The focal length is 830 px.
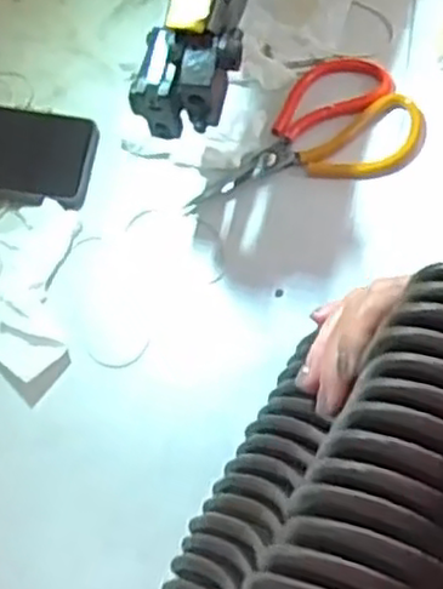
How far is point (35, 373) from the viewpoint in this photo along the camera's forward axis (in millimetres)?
583

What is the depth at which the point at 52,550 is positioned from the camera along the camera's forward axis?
54.6cm

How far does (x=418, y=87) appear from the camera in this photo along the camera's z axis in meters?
0.645

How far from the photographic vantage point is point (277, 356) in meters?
0.578

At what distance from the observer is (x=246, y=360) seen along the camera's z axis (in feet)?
1.904

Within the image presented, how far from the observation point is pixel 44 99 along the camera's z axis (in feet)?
2.247

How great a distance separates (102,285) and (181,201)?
0.087m

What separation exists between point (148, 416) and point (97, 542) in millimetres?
85

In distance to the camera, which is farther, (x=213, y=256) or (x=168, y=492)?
(x=213, y=256)

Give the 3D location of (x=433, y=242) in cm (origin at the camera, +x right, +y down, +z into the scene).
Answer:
(15.6, -3.8, 60.4)

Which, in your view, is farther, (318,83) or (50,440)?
(318,83)

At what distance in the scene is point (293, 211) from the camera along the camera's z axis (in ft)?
2.030

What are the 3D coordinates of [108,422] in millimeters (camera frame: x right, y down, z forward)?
(-75, 86, 573)

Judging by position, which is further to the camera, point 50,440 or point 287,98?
point 287,98

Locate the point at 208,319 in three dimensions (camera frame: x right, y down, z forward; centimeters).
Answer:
(-0.9, 1.7, 59.5)

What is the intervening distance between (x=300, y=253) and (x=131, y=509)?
211 millimetres

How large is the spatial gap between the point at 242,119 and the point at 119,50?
0.130 meters

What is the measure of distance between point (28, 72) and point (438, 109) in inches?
13.30

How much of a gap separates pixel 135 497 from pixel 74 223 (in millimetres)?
206

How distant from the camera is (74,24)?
715 mm

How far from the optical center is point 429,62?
656mm
